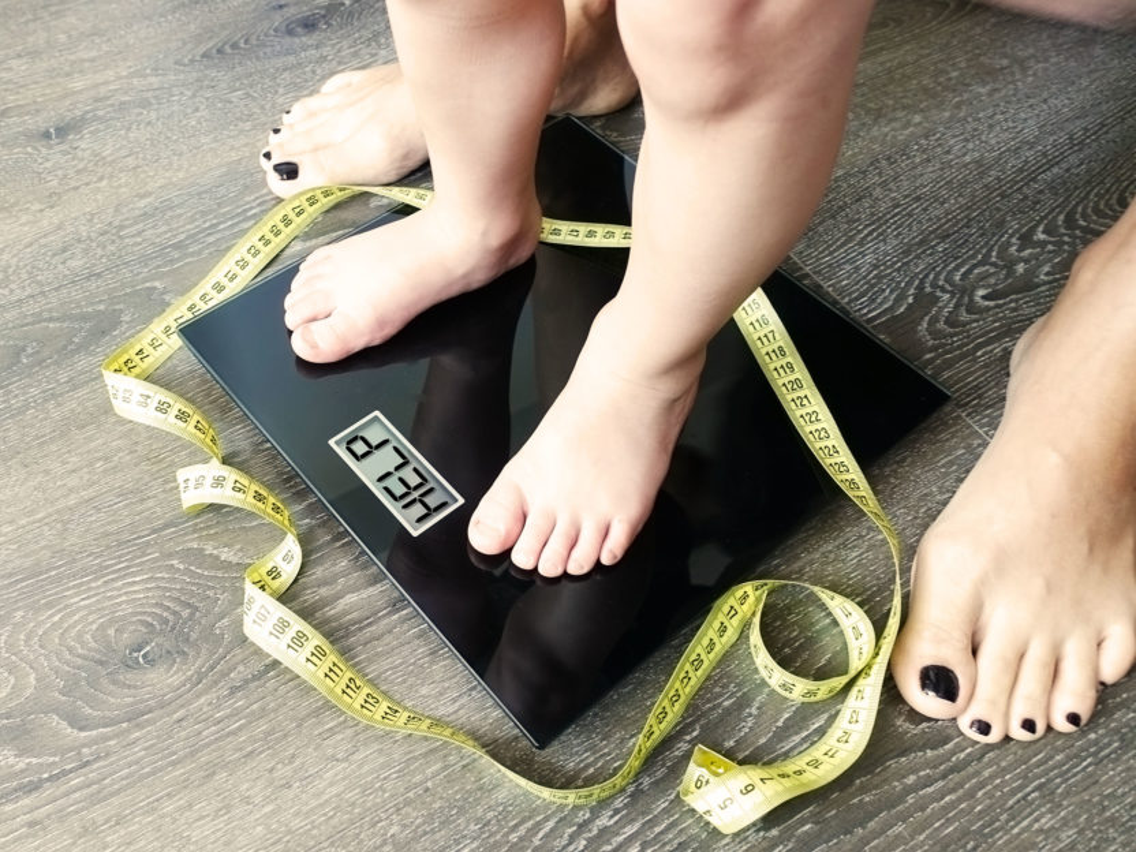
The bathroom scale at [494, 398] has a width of 34.2 cm.
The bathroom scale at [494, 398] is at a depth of 82.0 cm.
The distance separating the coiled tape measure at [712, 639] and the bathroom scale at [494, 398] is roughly 18.3 cm.
